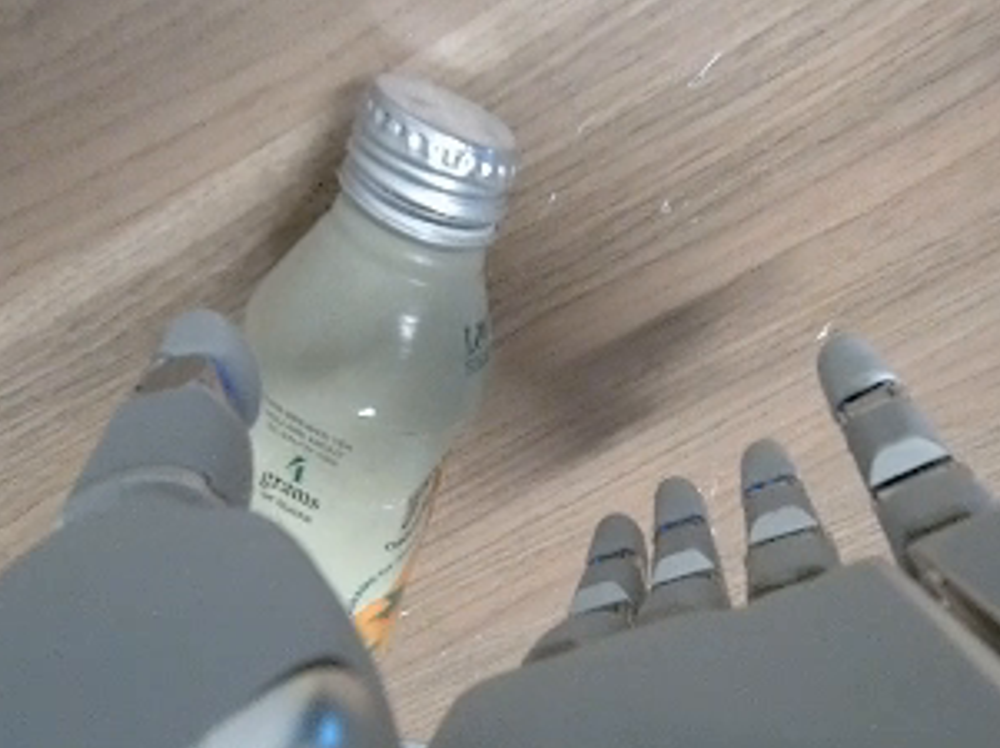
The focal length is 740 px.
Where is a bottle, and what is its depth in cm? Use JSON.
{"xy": [350, 383], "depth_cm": 16.4}
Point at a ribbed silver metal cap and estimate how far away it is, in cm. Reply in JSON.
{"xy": [436, 141], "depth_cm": 14.8}
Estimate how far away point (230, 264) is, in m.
0.21
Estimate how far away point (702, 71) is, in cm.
19.3
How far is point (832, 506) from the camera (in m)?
0.29
